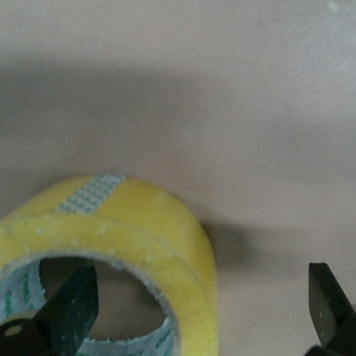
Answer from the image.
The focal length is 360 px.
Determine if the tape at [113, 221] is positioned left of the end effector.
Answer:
yes
